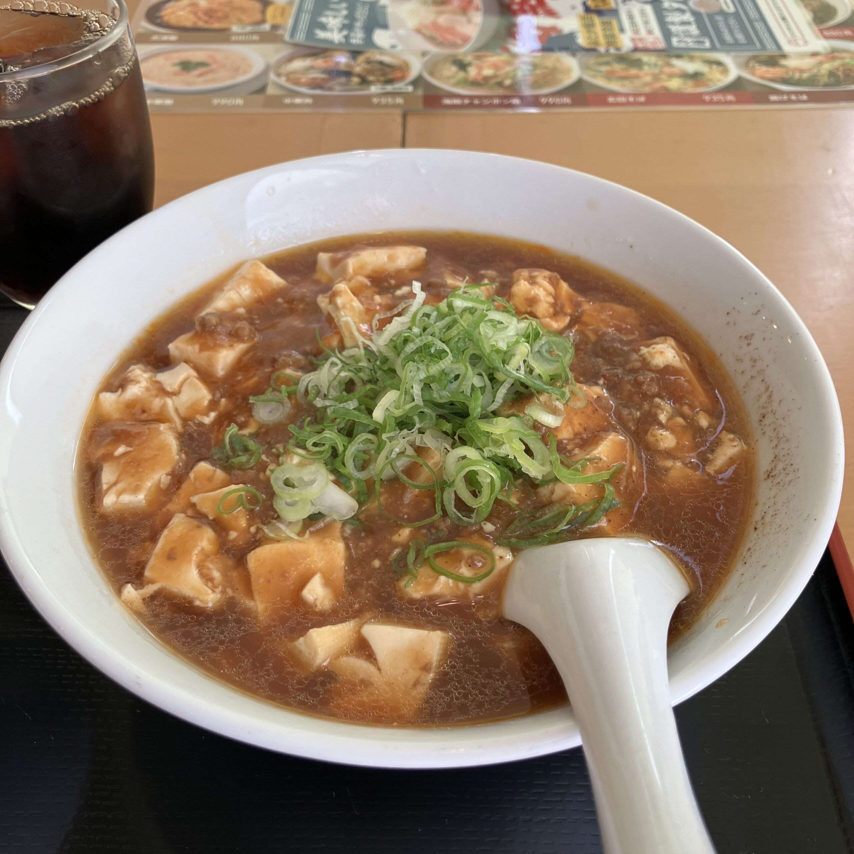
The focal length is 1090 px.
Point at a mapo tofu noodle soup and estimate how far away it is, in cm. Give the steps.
Location: (400, 468)
Endpoints: (83, 519), (739, 406)
Size in pixels = sqrt((739 - 83)**2 + (519 - 406)**2) = 666 px
Physical size ~ 16.1 cm
Distance = focal length * physical size / size in pixels = 1090 * 16.1 / 666 = 26.3 cm
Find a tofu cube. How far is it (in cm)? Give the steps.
Location: (369, 261)
Endpoints: (317, 268), (426, 255)
Size in pixels = sqrt((426 - 317)**2 + (268 - 255)**2) = 110 px
Physical size ~ 3.2 cm
Distance = focal length * physical size / size in pixels = 1090 * 3.2 / 110 = 31.7 cm
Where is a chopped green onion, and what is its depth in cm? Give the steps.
Location: (433, 412)
Endpoints: (225, 439), (587, 401)
Size in pixels = sqrt((587 - 225)**2 + (439 - 401)**2) = 364 px
Physical size ~ 8.8 cm
Distance = focal length * physical size / size in pixels = 1090 * 8.8 / 364 = 26.4 cm
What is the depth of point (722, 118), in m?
0.417
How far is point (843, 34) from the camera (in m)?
0.457
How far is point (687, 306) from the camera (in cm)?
30.1
